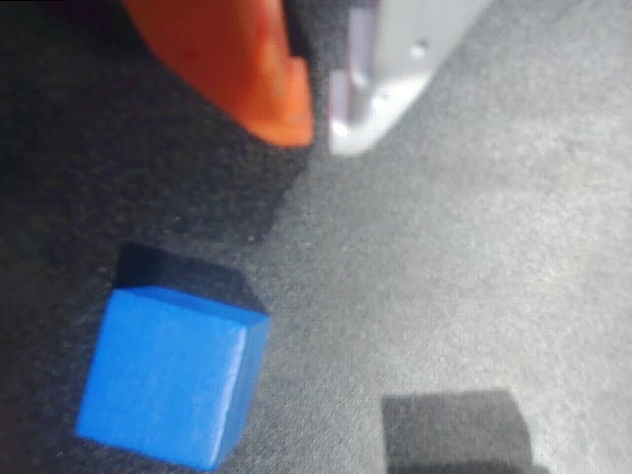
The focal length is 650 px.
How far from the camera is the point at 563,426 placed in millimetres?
190

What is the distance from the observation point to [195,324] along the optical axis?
161 millimetres

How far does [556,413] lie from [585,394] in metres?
0.01

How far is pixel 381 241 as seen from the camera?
0.610 ft

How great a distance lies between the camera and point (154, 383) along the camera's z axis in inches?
6.28

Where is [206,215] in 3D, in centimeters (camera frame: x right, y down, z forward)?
(-3.8, -0.5, 18.7)

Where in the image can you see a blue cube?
(168,385)

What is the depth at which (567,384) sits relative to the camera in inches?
7.50

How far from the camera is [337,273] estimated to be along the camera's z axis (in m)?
0.19

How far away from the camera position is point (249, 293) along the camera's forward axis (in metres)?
0.19

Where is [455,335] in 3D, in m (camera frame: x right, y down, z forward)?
(0.034, 0.029, 0.186)

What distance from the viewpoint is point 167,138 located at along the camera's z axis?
0.609 feet

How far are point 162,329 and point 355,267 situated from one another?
5.7 centimetres
